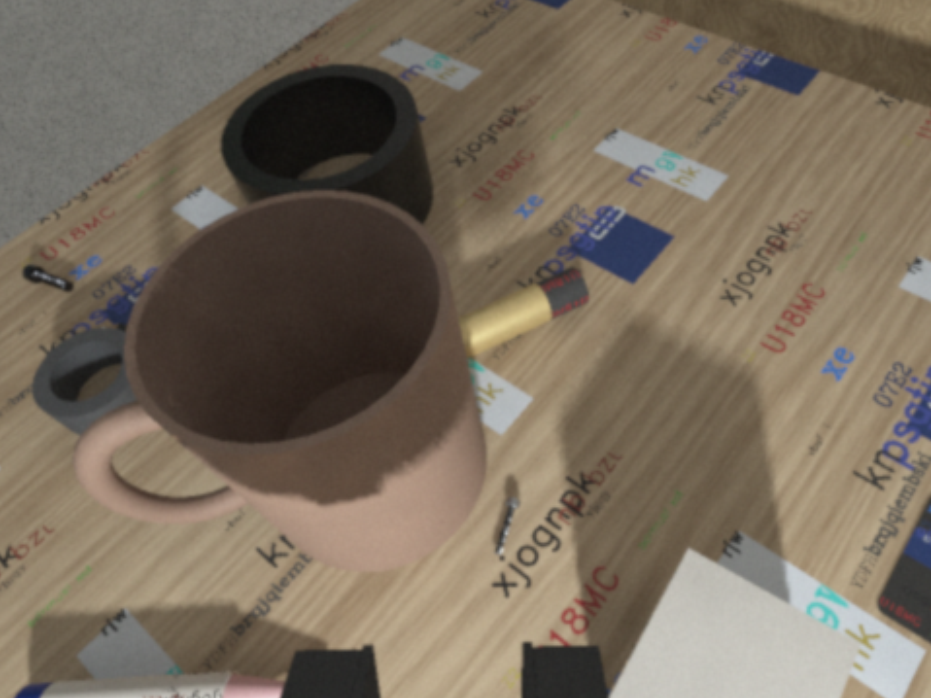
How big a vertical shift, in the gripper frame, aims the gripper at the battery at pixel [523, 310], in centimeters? 1.9 up
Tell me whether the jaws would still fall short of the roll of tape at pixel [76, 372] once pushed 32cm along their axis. No.
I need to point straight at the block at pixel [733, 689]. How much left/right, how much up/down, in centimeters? 7.3 to the right, then 3.3 down
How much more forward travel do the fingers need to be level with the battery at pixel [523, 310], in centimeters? 17.7
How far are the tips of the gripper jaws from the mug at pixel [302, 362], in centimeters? 16.4
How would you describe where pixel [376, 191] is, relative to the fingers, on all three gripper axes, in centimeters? 4.4 to the left, then 6.2 up, then 21.7 forward
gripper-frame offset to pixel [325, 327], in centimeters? 5.6 to the left, then 2.2 up, then 14.8 forward
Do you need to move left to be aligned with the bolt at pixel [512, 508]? No.
